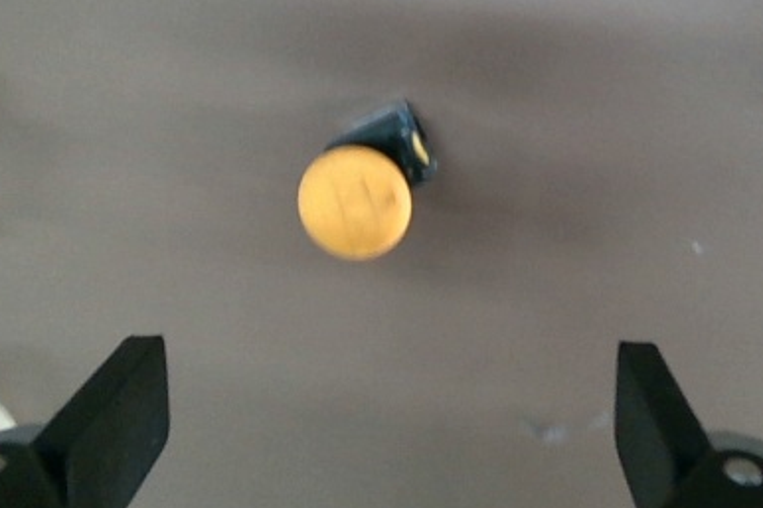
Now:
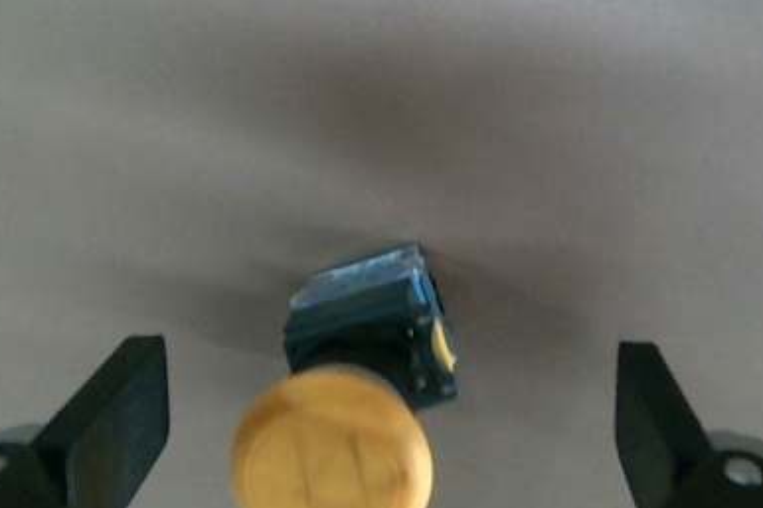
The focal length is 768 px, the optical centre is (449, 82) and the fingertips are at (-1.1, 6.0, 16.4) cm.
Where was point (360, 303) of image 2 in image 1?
[367, 129]
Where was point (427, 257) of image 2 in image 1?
[410, 104]
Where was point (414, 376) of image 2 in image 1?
[404, 166]
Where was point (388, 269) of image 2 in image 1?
[385, 112]
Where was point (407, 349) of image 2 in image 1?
[397, 149]
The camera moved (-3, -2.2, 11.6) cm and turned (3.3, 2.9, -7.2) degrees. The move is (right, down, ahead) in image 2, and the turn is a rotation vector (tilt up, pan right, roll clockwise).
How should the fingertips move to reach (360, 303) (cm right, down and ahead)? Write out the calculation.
In image 1: (367, 129)
Lens distortion: small
Corrected for the turn = (367, 129) rotated by (-3.3, -2.9, 7.2) degrees = (319, 161)
Disparity in y = 161 - 303 = -142 px
Pixels from centre = 161 - 82 = 79 px
Depth = (focal length * move down - pixels from centre * move ahead) / disparity = (768 * (-2.2) - 79 * 11.6) / (-142) = (-1689.6 - 916.4) / (-142) = -2606 / (-142) = 18.4 cm
Right of the camera = (x - centre x) * depth / focal length = (360 - 449) * 18.4 / 768 = -2.1 cm
Down from the camera = (y - centre y) * depth / focal length = (303 - 82) * 18.4 / 768 = 5.3 cm
Offset = (right, down, depth) - fingertips = (-2.1, 5.3, 18.4) - (-1.1, 6.0, 16.4) = (-1.0, -0.7, 2.0) cm
Between the fingers? no
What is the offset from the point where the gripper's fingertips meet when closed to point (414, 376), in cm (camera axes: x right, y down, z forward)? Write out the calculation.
In image 1: (404, 166)
Lens distortion: small
Corrected for the turn = (404, 166) rotated by (-3.3, -2.9, 7.2) degrees = (351, 203)
Disparity in y = 203 - 376 = -173 px
Pixels from centre = 203 - 82 = 121 px
Depth = (focal length * move down - pixels from centre * move ahead) / disparity = (768 * (-2.2) - 121 * 11.6) / (-173) = (-1689.6 - 1403.6) / (-173) = -3093.2 / (-173) = 17.9 cm
Right of the camera = (x - centre x) * depth / focal length = (414 - 449) * 17.9 / 768 = -0.8 cm
Down from the camera = (y - centre y) * depth / focal length = (376 - 82) * 17.9 / 768 = 6.9 cm
Offset = (right, down, depth) - fingertips = (-0.8, 6.9, 17.9) - (-1.1, 6.0, 16.4) = (0.3, 0.9, 1.5) cm
Between the fingers? maybe
